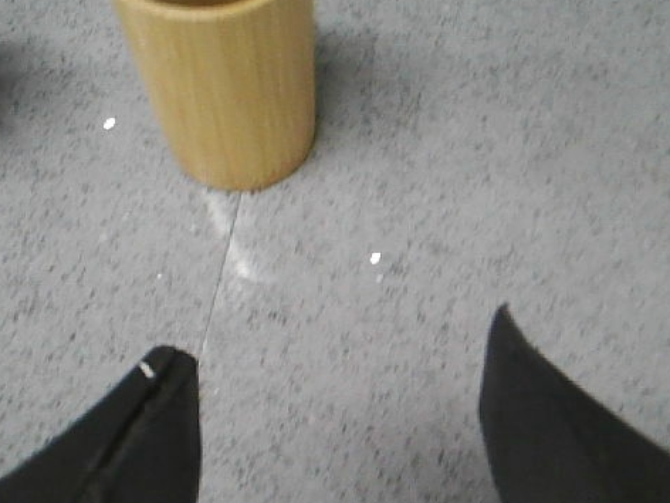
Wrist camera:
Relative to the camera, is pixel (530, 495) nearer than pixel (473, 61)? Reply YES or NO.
YES
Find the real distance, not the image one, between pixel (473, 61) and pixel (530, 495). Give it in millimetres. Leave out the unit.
332
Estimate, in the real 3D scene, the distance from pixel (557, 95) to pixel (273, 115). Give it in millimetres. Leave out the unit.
171
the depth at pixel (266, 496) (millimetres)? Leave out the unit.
299
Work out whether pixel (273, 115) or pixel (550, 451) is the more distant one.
pixel (273, 115)
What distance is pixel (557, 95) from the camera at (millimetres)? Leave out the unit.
382
